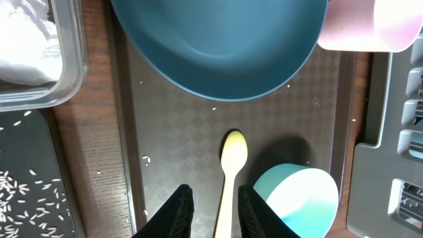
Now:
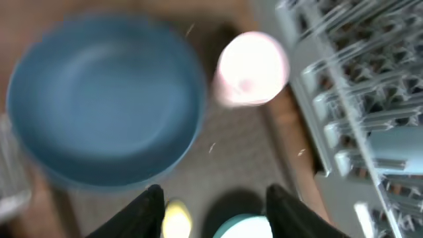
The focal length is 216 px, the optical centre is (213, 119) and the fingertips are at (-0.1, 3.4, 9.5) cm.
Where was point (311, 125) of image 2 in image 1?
[387, 95]
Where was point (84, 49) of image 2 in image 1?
out of view
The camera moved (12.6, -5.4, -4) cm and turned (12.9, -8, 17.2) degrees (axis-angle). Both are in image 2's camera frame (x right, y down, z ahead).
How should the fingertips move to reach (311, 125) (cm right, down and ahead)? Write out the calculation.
Same point in image 1: (387, 95)
Lens distortion: small
Corrected for the turn = (387, 95) rotated by (-12.9, 8, -17.2) degrees = (427, 83)
Disparity in x = 427 − 311 = 116 px
Pixels from centre = 427 − 213 = 214 px
Depth = (focal length × move right − pixels from centre × move ahead) / disparity = (216 × 12.6 − 214 × (-4)) / 116 = (2721.6 − (-856)) / 116 = 3577.6 / 116 = 30.8 cm
Right of the camera ≈ 14.2 cm
Down from the camera ≈ 1.0 cm
Offset = (right, down, depth) − fingertips = (14.2, 1.0, 30.8) − (-0.1, 3.4, 9.5) = (14.3, -2.4, 21.3) cm
Between the fingers? no
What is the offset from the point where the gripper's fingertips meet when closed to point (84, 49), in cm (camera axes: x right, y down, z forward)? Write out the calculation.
Same point in image 1: out of view, so can't triangulate
Depth by eye ≈ 26.6 cm
Right of the camera ≈ -16.1 cm
Down from the camera ≈ -8.7 cm
Offset = (right, down, depth) − fingertips = (-16.1, -8.7, 26.6) − (-0.1, 3.4, 9.5) = (-16.0, -12.1, 17.1) cm
Between the fingers? no
